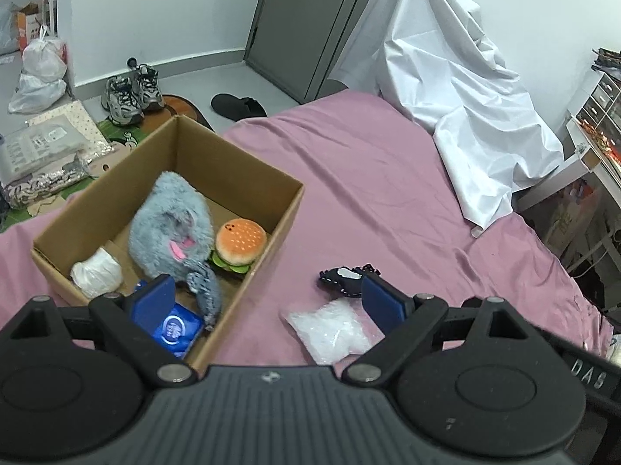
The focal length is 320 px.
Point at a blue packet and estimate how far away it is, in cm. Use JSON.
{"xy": [175, 330], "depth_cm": 24.7}
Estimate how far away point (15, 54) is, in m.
1.192
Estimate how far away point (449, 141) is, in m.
0.588
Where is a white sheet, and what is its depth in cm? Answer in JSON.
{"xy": [460, 102], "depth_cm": 67.0}
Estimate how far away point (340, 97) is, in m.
0.626
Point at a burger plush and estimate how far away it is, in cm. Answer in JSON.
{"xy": [240, 244], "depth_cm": 30.2}
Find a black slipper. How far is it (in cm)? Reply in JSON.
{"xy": [238, 105], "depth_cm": 120.6}
